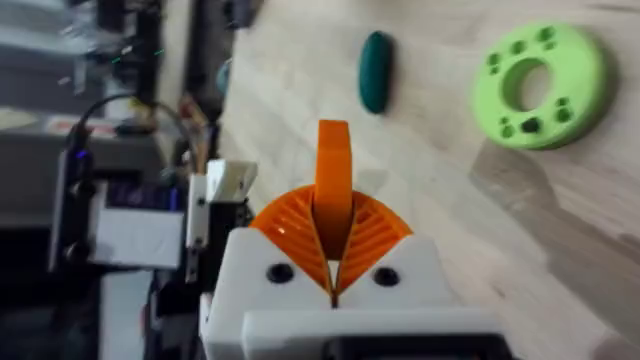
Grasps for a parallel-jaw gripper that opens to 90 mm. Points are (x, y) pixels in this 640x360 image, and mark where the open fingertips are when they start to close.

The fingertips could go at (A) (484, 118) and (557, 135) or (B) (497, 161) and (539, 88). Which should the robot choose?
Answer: B

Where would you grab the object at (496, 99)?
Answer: [[541, 86], [580, 11]]

